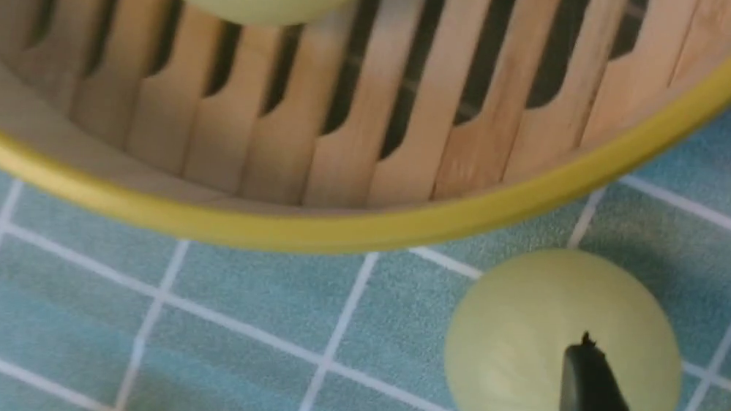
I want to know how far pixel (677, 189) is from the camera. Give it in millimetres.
Around 170 mm.
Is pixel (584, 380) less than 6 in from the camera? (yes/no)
Yes.
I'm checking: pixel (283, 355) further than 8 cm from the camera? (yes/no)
Yes.
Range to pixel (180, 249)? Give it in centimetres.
Around 19.0 cm.
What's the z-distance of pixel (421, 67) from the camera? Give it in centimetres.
Around 16.2 cm.
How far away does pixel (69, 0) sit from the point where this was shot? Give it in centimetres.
Around 16.2 cm.
